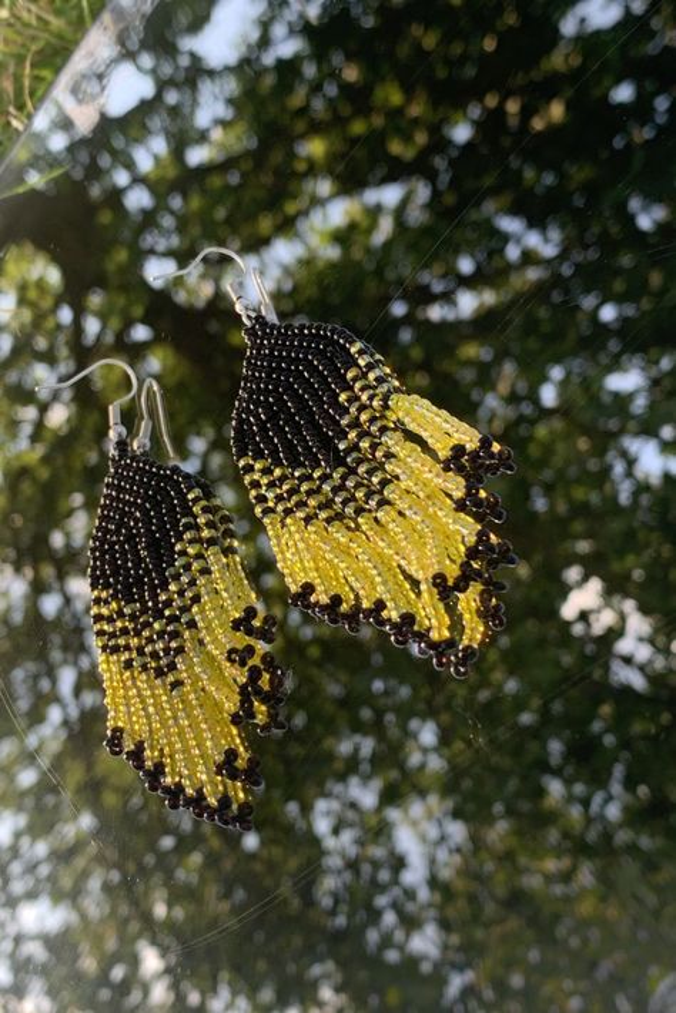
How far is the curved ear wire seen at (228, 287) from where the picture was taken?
27.8 centimetres
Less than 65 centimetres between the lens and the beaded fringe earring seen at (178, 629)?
yes
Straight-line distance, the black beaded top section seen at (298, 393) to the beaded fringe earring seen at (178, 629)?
3.9 centimetres
